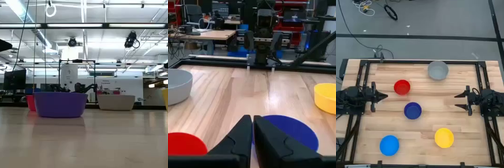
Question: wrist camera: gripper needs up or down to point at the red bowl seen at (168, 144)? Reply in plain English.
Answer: Go down.

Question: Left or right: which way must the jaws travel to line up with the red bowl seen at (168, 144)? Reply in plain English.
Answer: From what I can see, left.

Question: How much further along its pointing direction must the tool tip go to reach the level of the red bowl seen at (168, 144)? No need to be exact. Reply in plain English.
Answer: Still 142 millimeters.

